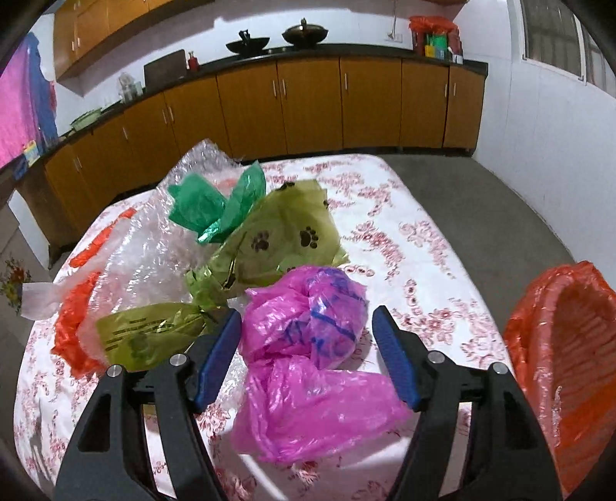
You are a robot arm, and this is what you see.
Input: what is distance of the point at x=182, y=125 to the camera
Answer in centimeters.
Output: 125 cm
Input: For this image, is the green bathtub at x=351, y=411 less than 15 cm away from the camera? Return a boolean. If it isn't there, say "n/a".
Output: n/a
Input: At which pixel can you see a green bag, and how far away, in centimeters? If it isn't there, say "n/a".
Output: x=285, y=235, 17 cm
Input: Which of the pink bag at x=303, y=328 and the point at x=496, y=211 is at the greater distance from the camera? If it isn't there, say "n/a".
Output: the point at x=496, y=211
